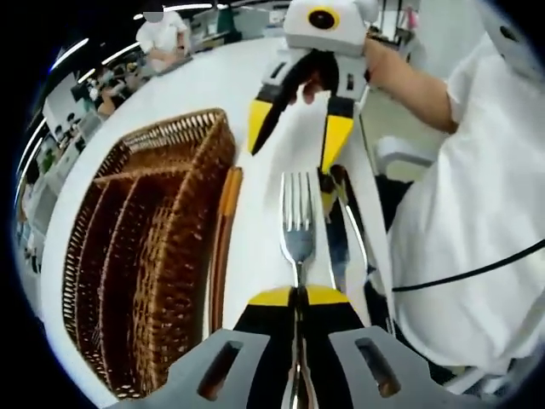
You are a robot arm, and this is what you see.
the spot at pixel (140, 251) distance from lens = 140 mm.
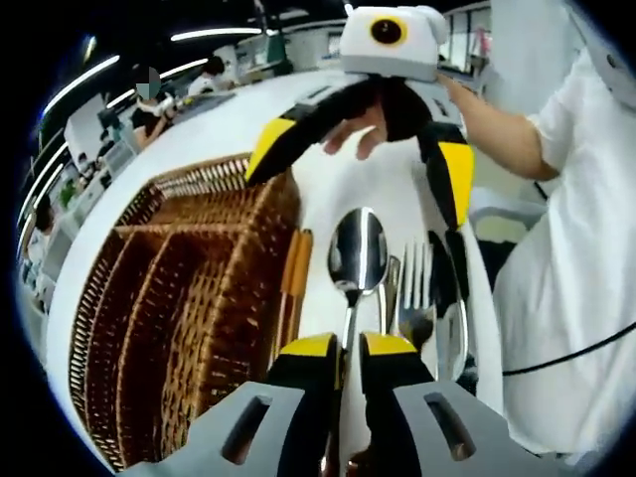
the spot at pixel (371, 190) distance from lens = 208 mm.
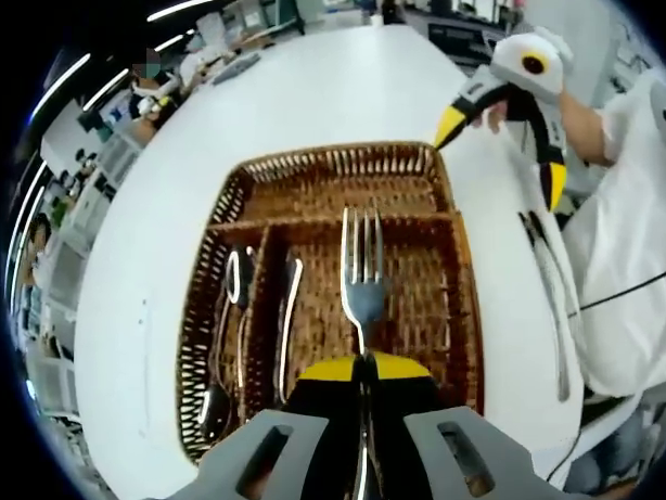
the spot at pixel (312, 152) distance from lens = 247 mm.
